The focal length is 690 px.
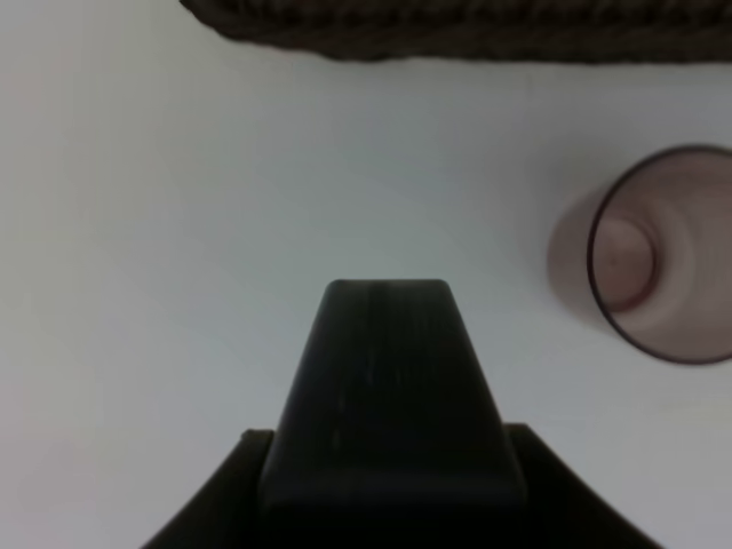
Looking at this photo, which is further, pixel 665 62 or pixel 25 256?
pixel 25 256

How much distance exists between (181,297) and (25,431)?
0.322 ft

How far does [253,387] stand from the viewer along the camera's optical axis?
12.77 inches

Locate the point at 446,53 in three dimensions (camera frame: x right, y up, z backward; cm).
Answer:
(3.5, 9.3, -29.9)

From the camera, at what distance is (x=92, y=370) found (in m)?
0.329

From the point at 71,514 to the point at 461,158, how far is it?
247 millimetres

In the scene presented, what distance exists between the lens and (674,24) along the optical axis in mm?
276

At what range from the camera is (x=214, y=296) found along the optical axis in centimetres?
32.4

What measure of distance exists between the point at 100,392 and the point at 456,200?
0.189m

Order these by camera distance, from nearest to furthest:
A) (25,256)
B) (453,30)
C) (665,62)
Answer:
(453,30), (665,62), (25,256)

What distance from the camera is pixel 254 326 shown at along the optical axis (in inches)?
12.73

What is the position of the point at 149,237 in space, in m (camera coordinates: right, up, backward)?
(-0.100, 0.016, -0.324)

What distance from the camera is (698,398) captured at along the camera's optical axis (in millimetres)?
313

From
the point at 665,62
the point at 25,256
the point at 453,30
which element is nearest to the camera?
the point at 453,30

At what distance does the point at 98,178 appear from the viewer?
0.325 m

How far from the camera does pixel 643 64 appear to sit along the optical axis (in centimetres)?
30.7

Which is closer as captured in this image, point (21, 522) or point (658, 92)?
point (658, 92)

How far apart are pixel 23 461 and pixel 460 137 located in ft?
0.834

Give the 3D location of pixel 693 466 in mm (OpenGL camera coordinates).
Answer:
(147, -87, -314)

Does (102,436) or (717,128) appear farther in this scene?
(102,436)

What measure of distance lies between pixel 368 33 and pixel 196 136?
0.312ft

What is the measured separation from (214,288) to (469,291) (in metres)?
0.118

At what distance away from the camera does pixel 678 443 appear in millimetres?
314
